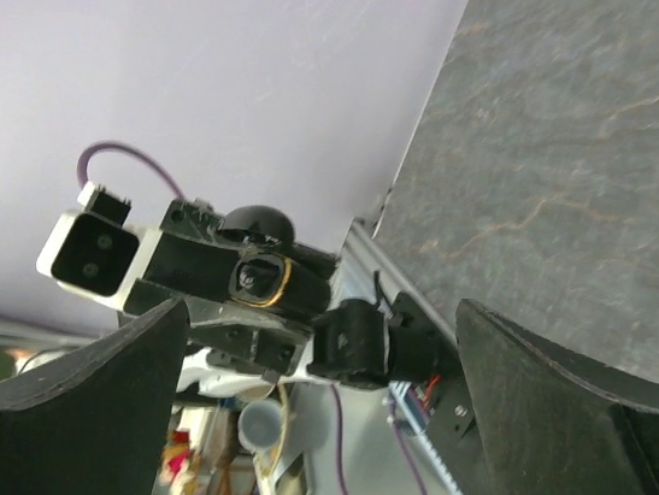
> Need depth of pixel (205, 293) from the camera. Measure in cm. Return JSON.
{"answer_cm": 24.4}
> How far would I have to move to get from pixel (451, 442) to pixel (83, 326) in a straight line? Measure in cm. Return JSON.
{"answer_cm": 58.7}
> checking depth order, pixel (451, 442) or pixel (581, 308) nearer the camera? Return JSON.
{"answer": "pixel (581, 308)"}
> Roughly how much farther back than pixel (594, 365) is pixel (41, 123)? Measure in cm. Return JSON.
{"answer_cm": 50.9}
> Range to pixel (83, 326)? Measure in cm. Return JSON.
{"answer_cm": 75.1}
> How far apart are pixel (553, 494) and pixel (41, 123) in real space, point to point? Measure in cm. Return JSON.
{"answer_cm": 69.2}
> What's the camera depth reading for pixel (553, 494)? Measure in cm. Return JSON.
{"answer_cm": 8.7}
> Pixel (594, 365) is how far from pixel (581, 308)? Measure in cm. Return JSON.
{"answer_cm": 33.9}
